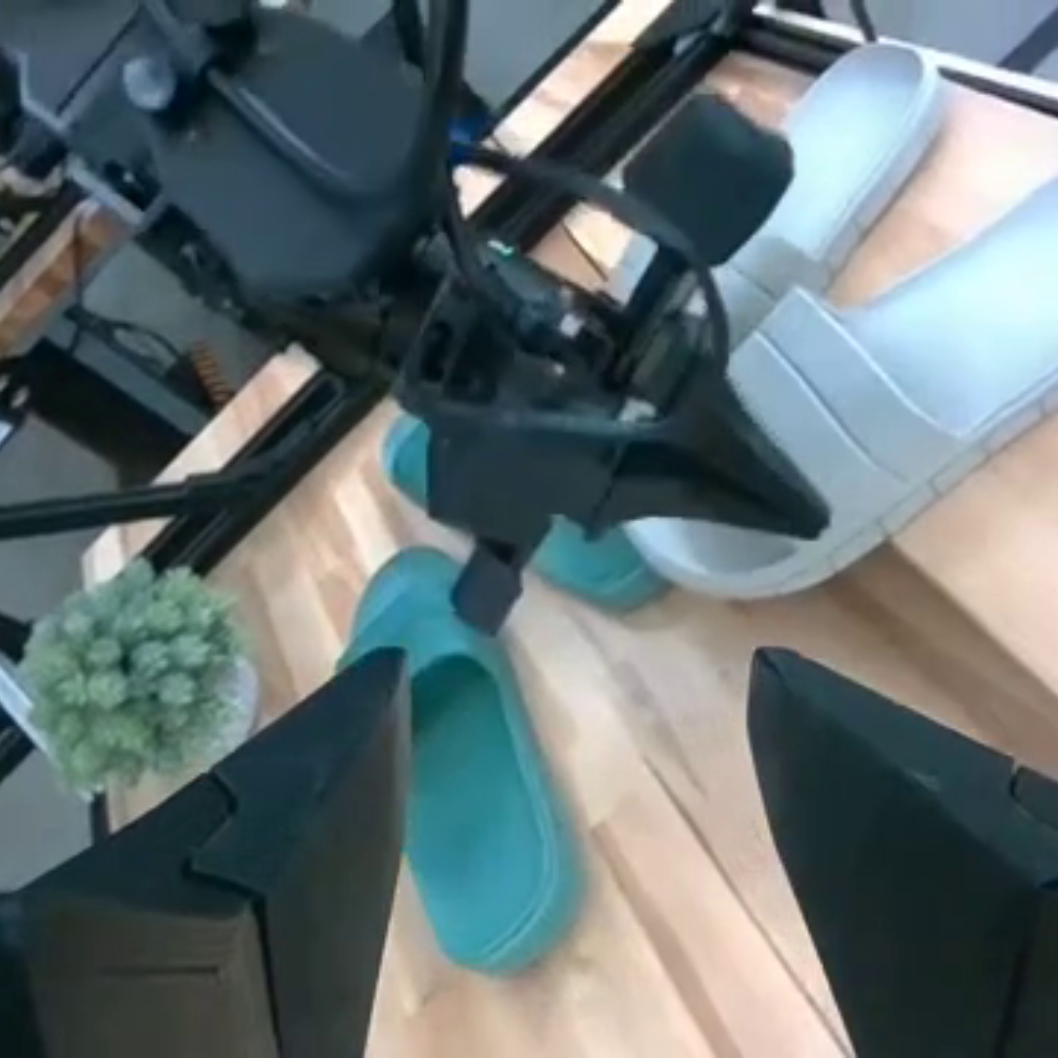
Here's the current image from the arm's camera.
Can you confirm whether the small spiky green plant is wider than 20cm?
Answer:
No
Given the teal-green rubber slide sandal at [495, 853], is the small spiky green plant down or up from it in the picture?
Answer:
Up
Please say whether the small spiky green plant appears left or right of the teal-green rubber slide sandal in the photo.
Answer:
Left
